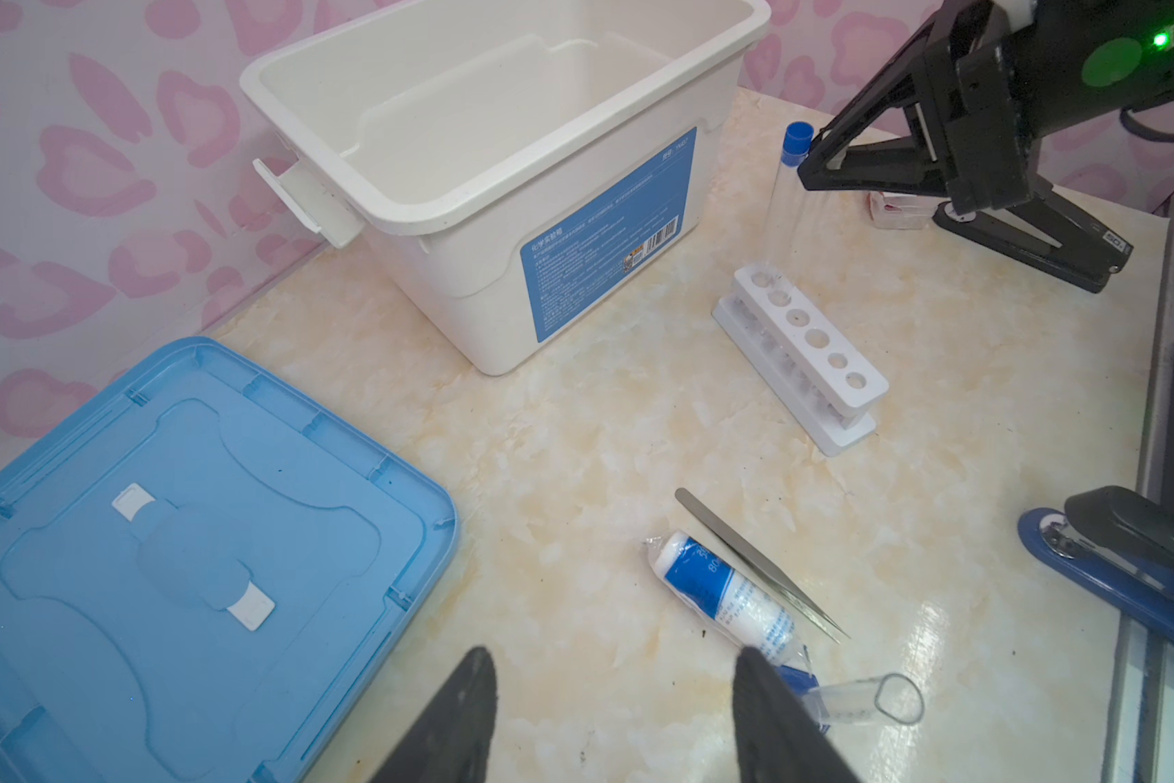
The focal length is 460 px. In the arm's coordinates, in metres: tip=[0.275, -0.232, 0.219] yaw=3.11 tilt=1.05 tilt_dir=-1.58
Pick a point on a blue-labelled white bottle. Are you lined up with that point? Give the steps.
Blue-labelled white bottle: pixel (720, 594)
Spot straight below the gripper: (618, 714)
Gap right in the image ≈ 0.062 m
Gap up in the image ≈ 0.054 m
Image right, in the arm's axes = (cos(yaw), sin(yaw)) = (cos(3.11), sin(3.11)) = (-1.000, 0.032)
Image up, in the arm's axes = (-sin(yaw), cos(yaw)) = (-0.032, -1.000)
Move = gap right × image right + gap up × image up = 0.062 × (-1.000, 0.032) + 0.054 × (-0.032, -1.000) = (-0.064, -0.052) m
New position = tip + move = (0.275, -0.232) + (-0.064, -0.052) = (0.211, -0.284) m
Length of the move = √((-0.064)² + (-0.052)²) = 0.082 m
Lined up (within 0.02 m)? 0.082 ≥ 0.02, so no
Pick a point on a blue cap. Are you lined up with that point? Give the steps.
Blue cap: pixel (799, 134)
Spot straight below the gripper: (618, 714)
Gap right in the image ≈ 0.117 m
Gap up in the image ≈ 0.269 m
Image right, in the arm's axes = (cos(yaw), sin(yaw)) = (cos(3.11), sin(3.11)) = (-1.000, 0.032)
Image up, in the arm's axes = (-sin(yaw), cos(yaw)) = (-0.032, -1.000)
Move = gap right × image right + gap up × image up = 0.117 × (-1.000, 0.032) + 0.269 × (-0.032, -1.000) = (-0.126, -0.265) m
New position = tip + move = (0.275, -0.232) + (-0.126, -0.265) = (0.149, -0.497) m
Length of the move = √((-0.126)² + (-0.265)²) = 0.293 m
Lined up (within 0.02 m)? 0.293 ≥ 0.02, so no
